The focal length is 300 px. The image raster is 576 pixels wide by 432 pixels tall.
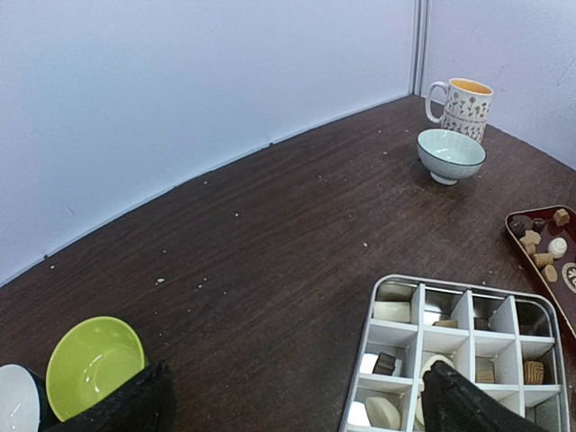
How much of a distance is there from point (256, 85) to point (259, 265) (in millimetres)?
337

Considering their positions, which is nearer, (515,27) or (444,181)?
(444,181)

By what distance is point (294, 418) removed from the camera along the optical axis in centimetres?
22.0

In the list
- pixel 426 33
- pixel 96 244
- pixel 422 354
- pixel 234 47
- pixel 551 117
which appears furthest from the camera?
pixel 426 33

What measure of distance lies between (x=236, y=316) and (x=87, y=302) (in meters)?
0.20

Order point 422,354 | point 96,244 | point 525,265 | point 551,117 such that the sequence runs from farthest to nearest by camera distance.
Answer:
point 551,117 → point 96,244 → point 525,265 → point 422,354

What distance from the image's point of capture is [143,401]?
0.07 meters

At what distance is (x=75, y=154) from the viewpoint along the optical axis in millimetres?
368

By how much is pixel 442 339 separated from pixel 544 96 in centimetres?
65.6

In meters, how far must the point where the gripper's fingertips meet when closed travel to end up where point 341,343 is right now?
0.19

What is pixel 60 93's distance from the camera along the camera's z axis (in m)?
0.31

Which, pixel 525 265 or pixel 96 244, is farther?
pixel 96 244

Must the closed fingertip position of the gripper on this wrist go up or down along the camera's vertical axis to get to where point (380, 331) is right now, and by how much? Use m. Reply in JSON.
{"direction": "down", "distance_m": 0.035}

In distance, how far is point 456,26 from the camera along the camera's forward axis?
0.58 meters

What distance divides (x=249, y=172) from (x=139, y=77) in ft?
0.78

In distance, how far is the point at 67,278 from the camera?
1.134 ft

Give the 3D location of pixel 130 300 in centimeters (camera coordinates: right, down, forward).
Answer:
(-19.7, 8.9, 31.8)

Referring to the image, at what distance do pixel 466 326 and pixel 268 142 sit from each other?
1.589 ft

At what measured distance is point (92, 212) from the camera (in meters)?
0.43

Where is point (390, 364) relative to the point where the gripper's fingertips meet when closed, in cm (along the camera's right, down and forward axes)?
(7.7, 6.2, 13.2)

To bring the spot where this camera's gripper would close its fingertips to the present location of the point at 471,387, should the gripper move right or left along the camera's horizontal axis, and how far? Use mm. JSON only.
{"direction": "right", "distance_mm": 50}

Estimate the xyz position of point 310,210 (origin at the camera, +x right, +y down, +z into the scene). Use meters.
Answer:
(0.019, -0.020, 0.412)

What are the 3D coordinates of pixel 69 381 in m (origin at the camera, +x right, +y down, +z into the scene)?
(-0.221, 0.152, 0.211)

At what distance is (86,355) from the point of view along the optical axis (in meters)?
0.24

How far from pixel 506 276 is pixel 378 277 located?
0.16 m

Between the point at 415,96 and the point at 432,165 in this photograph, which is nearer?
the point at 432,165

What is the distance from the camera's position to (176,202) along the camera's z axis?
0.45 meters
